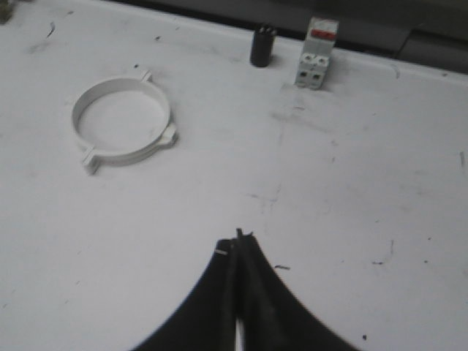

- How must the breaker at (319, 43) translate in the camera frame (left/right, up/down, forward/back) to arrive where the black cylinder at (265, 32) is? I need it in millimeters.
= 65 left, 23 up, 24 forward
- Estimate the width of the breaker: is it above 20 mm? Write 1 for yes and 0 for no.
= 1
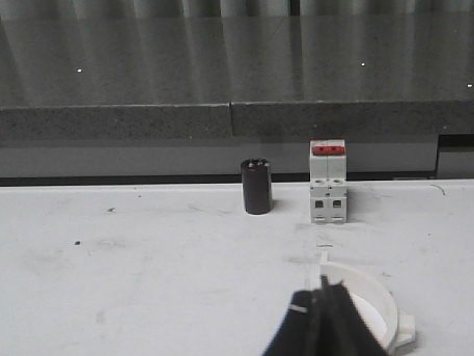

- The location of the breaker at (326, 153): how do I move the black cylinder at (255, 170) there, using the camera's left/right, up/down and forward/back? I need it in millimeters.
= 70 right, 16 up, 15 back
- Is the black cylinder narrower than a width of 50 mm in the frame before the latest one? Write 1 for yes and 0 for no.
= 1
